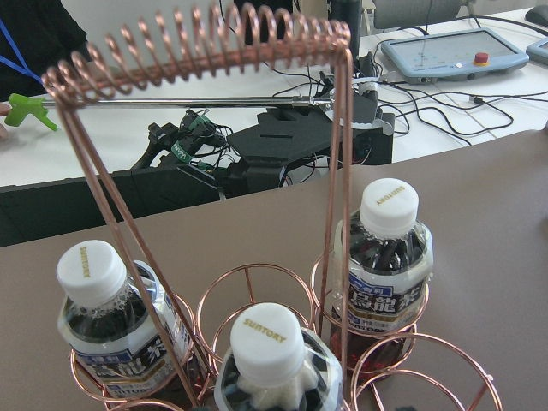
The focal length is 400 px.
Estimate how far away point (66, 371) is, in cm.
38.4
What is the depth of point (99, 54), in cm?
11.6
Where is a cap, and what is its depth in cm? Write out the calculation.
Location: (92, 273)
Opposite edges: (73, 246), (109, 300)
Size in the image = sqrt((109 - 73)^2 + (300 - 246)^2) = 65 px
Real size: about 3.4 cm
Distance from the camera = focal length * real size / size in the image = 400 * 3.4 / 65 = 20.9 cm
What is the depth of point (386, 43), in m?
1.066
